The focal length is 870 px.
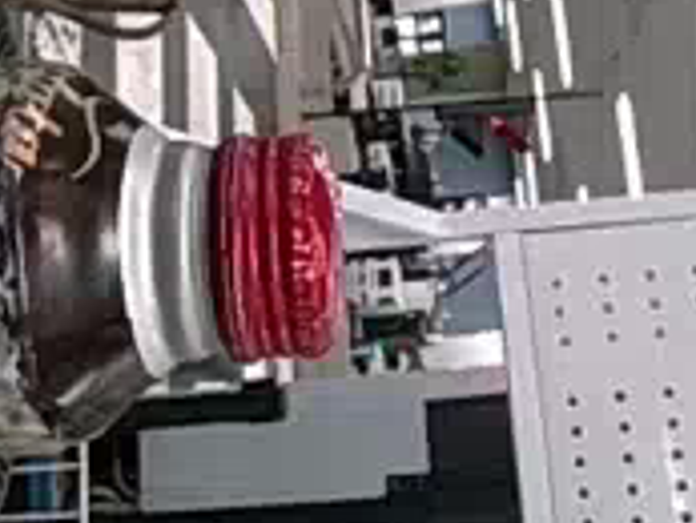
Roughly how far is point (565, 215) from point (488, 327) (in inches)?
318.98

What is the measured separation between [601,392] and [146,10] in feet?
5.027

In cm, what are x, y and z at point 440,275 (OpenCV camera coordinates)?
(90.5, 13.7, 862.1)

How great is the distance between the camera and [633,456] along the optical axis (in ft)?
1.503

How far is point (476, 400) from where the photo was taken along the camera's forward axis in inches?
58.69

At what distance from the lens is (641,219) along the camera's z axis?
0.485 m

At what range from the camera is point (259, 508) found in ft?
4.455

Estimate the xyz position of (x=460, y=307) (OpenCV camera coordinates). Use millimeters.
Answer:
(1092, 449, 8538)

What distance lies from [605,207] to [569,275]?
0.146ft

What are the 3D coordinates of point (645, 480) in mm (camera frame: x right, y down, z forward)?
(154, 114, 455)

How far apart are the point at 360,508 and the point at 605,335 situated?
937mm

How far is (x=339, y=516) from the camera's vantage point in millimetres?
1338

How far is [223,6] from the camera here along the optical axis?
18.403 feet

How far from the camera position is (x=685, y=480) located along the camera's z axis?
1.486 feet

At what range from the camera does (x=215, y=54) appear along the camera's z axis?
17.175ft

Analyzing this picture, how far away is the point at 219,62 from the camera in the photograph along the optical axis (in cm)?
529.7
